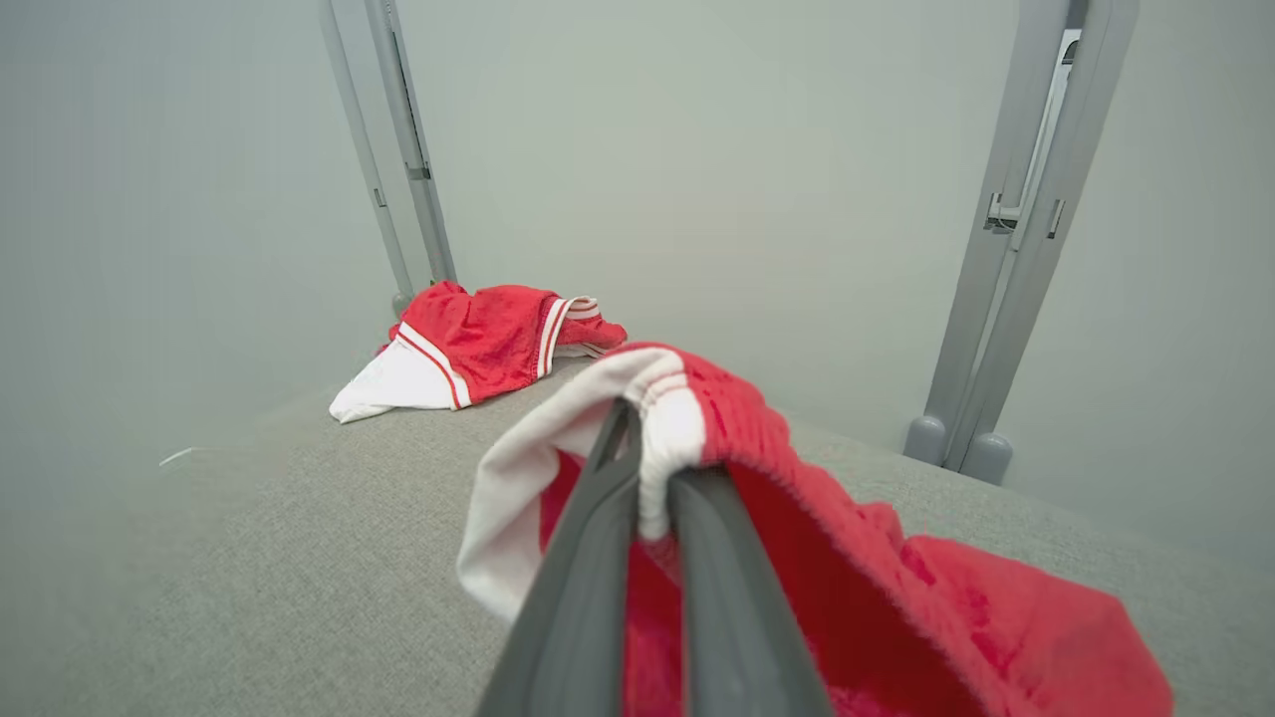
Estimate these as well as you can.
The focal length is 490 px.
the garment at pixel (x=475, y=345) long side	24.9 cm.
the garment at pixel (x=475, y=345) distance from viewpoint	45.2 cm.
